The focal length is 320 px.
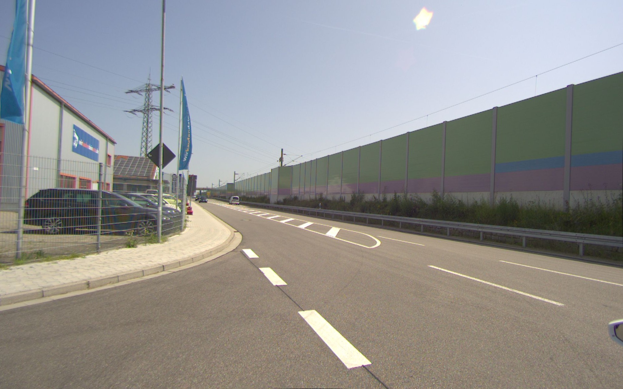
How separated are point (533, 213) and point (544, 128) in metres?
4.14

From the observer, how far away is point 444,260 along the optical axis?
8162mm

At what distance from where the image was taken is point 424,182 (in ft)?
74.5

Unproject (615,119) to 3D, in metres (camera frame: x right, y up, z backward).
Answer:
(12.07, 2.98, -12.78)

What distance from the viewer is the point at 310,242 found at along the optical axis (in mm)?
10884

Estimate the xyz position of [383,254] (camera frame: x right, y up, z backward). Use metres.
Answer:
(1.97, -1.56, -9.04)

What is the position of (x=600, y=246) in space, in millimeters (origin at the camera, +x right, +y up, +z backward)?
(10282, -1727, -11468)

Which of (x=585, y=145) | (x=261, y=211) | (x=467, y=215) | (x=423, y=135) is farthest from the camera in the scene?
(x=261, y=211)

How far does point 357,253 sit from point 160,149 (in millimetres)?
6501

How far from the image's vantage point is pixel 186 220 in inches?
656

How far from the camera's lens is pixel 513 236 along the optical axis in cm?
1467

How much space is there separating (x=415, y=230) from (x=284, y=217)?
9.56 metres

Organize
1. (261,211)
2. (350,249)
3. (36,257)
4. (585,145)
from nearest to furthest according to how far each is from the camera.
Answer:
1. (36,257)
2. (350,249)
3. (585,145)
4. (261,211)

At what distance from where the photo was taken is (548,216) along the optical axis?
46.4ft

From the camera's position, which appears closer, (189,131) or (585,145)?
(585,145)

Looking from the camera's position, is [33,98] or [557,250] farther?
[33,98]

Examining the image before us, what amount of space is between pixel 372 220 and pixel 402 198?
2828mm

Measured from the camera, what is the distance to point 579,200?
1376 centimetres

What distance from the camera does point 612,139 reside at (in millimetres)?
12855

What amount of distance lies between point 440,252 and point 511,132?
36.3 feet

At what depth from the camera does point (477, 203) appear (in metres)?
18.5

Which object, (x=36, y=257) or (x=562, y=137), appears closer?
(x=36, y=257)

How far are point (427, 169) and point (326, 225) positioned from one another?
9319mm
